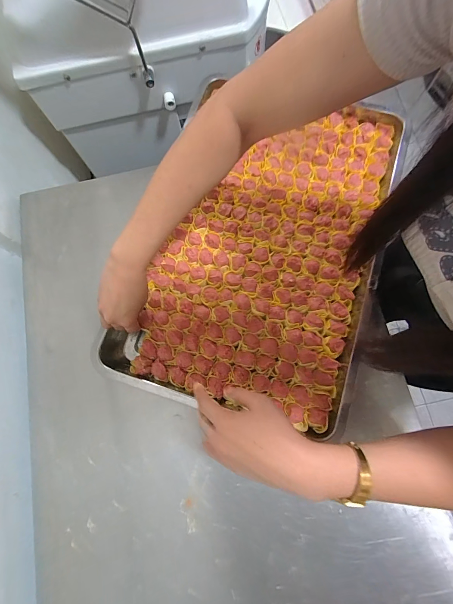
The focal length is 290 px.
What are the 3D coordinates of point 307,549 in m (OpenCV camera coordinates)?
(0.114, 0.350, 0.412)

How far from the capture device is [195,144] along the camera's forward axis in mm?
310

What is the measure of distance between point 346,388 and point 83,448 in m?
0.408

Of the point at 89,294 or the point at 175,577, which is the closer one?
the point at 175,577

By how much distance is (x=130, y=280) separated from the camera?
37.7cm

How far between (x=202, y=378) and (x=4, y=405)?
330 millimetres

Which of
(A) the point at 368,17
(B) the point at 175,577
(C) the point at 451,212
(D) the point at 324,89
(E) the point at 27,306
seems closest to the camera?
(A) the point at 368,17

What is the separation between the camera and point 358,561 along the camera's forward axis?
0.410 meters

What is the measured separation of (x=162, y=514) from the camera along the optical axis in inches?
16.89

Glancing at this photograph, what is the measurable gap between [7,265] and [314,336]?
582mm

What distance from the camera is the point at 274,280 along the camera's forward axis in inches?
18.74

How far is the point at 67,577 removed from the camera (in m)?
0.410

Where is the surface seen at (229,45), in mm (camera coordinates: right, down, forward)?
(6, -492, 560)

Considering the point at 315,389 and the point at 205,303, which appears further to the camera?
the point at 205,303

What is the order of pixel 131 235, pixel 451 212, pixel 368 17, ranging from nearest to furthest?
pixel 368 17
pixel 451 212
pixel 131 235

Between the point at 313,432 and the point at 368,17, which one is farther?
the point at 313,432

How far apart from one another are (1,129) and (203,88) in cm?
41.2

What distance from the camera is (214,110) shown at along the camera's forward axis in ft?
0.965

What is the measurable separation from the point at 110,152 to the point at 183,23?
0.345 m

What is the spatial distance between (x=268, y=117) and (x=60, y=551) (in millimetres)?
622

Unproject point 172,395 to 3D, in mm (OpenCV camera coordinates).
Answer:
(-78, 135, 422)

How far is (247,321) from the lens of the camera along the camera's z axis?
46.5 centimetres

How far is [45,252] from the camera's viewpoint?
540mm
